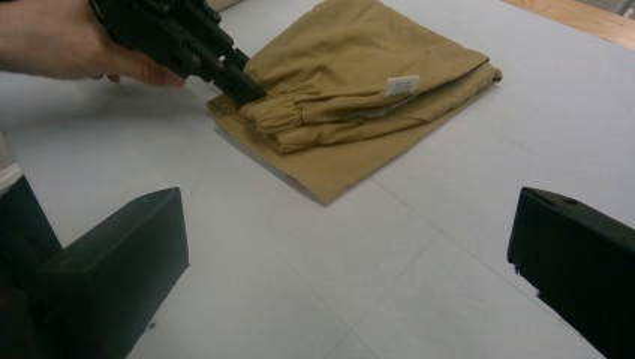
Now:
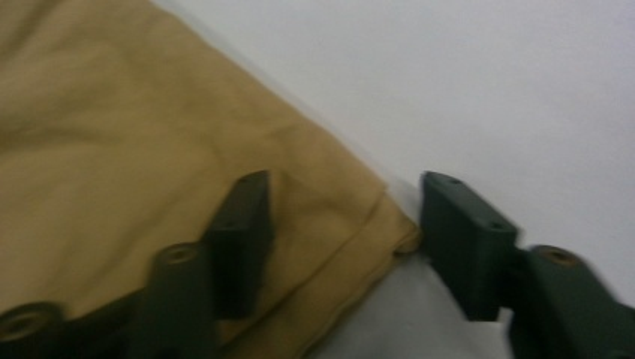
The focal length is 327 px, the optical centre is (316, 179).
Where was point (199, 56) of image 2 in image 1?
[414, 31]
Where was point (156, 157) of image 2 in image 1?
[402, 56]
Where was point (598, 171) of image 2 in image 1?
[558, 74]
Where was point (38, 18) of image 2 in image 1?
[359, 15]
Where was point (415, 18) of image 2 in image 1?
[487, 31]
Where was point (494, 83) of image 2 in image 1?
[519, 50]
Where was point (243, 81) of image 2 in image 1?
[430, 39]
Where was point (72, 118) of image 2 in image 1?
[373, 42]
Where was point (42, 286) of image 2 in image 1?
[375, 79]
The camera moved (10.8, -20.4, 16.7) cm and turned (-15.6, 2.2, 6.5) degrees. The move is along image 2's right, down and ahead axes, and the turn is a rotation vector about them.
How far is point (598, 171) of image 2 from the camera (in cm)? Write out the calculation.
Same point in image 1: (558, 74)
Lens distortion: small
With the camera's turn undone = (558, 74) rotated by (15.6, -2.2, -6.5) degrees = (553, -63)
Disparity in y = -63 - 171 = -234 px
Pixels from centre = -63 - 179 = -242 px
Depth = (focal length × move down - pixels from centre × move ahead) / disparity = (327 × (-20.4) - (-242) × 16.7) / (-234) = (-6670.8 - (-4041.4)) / (-234) = -2629.4 / (-234) = 11.2 cm
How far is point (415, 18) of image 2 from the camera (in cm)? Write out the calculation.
Same point in image 1: (487, 31)
Lens distortion: small
With the camera's turn undone = (487, 31) rotated by (15.6, -2.2, -6.5) degrees = (476, -113)
Disparity in y = -113 - 18 = -131 px
Pixels from centre = -113 - 179 = -292 px
Depth = (focal length × move down - pixels from centre × move ahead) / disparity = (327 × (-20.4) - (-292) × 16.7) / (-131) = (-6670.8 - (-4876.4)) / (-131) = -1794.4 / (-131) = 13.7 cm
